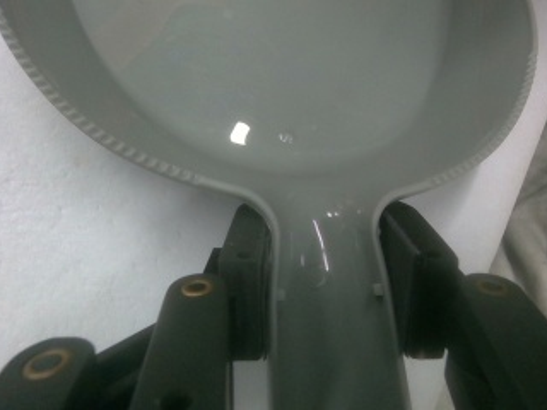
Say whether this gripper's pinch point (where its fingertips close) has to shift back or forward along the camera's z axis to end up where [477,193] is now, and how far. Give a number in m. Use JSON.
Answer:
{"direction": "forward", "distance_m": 0.027}

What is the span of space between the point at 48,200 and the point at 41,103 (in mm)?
34

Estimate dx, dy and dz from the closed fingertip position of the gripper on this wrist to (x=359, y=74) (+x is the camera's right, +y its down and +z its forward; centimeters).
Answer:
(1.7, -5.4, 1.8)

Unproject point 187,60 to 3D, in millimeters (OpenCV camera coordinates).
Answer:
(-27, -45, 116)

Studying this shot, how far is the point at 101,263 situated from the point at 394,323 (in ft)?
0.275

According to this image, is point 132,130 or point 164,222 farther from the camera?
point 164,222

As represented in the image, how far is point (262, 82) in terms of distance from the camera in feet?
0.396

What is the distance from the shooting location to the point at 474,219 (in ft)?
0.449

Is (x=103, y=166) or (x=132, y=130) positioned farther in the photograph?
(x=103, y=166)

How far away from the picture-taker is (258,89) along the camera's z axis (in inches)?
4.70

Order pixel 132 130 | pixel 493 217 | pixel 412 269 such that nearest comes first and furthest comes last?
pixel 412 269 → pixel 132 130 → pixel 493 217

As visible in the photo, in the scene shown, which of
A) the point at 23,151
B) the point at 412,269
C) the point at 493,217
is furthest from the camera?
the point at 493,217

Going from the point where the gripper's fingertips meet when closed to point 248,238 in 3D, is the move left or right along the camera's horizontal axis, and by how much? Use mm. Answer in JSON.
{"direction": "left", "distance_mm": 19}

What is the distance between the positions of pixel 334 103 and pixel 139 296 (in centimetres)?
8.6

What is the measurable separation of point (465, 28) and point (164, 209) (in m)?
0.129

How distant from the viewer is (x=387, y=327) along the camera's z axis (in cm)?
7.7

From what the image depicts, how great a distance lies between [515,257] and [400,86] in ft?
0.648

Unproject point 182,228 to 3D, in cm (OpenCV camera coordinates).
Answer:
(-2.9, 0.7, 11.8)

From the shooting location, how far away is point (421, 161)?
4.10 inches

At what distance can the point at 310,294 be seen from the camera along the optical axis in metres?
0.084

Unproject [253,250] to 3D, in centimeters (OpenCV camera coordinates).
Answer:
(-0.4, 0.9, 7.8)

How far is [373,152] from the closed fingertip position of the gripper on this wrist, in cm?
3.1

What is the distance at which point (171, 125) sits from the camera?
107mm

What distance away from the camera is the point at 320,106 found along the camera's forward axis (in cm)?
12.2

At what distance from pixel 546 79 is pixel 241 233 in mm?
164

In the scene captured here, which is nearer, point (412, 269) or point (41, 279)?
point (412, 269)

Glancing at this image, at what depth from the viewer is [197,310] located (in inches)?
2.52
